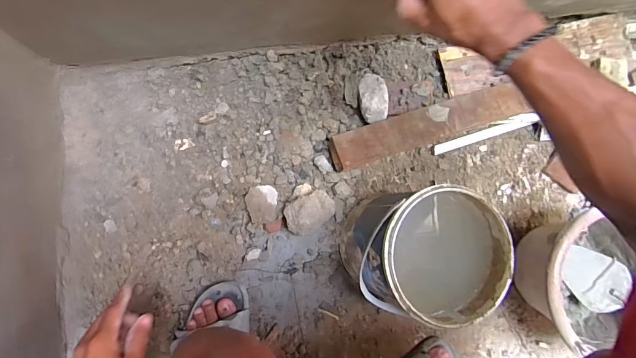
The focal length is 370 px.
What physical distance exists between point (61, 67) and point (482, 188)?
2.407ft

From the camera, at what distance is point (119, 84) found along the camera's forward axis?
0.56 m

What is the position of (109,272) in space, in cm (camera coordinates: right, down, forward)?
(-34.0, 15.2, 56.2)

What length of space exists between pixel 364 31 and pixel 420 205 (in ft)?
0.97

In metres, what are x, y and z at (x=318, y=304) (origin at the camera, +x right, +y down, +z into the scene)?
(-0.002, 0.219, 0.647)

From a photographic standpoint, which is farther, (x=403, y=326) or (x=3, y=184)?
(x=403, y=326)

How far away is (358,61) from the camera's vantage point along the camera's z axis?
672 millimetres

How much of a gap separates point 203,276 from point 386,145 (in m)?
0.37

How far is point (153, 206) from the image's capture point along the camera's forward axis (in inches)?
22.98

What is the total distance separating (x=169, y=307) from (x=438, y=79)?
0.62 metres

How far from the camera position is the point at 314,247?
0.64 metres

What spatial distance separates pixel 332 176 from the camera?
2.152ft

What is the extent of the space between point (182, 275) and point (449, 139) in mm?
547

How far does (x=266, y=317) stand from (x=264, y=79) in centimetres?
40.6

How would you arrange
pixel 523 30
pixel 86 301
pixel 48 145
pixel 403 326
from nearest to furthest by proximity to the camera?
1. pixel 523 30
2. pixel 48 145
3. pixel 86 301
4. pixel 403 326

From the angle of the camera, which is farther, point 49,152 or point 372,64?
point 372,64

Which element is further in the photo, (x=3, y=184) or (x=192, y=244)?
(x=192, y=244)

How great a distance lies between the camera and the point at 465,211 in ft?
1.81

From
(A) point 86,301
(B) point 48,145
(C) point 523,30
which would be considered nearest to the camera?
(C) point 523,30

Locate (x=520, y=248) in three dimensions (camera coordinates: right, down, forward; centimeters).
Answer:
(35.4, 12.3, 69.6)

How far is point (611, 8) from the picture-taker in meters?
0.71

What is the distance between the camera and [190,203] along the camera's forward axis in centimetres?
59.3

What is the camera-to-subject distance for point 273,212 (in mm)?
601
